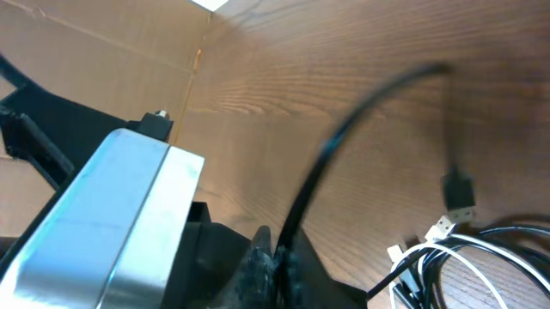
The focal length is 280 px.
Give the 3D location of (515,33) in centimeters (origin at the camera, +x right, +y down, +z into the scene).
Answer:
(19.8, -9.8, 22.6)

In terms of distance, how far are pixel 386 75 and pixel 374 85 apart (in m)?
0.02

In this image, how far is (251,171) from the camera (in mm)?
506

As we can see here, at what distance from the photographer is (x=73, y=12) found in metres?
0.74

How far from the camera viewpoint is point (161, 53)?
869 millimetres

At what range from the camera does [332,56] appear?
0.40 metres

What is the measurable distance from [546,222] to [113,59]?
0.95 m

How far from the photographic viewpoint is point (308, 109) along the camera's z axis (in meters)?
0.42

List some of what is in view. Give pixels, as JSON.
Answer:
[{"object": "black cable", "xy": [345, 127]}]

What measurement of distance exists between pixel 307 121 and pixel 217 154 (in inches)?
11.40

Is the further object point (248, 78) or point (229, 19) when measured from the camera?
point (229, 19)

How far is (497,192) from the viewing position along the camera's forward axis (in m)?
0.21

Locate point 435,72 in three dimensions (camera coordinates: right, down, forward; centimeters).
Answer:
(16.0, -7.9, 27.2)

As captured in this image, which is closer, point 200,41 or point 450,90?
point 450,90

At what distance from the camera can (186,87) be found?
0.92 meters

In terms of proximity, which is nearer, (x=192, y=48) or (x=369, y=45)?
(x=369, y=45)

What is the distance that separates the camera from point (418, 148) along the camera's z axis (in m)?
0.27

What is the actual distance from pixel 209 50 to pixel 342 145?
658mm
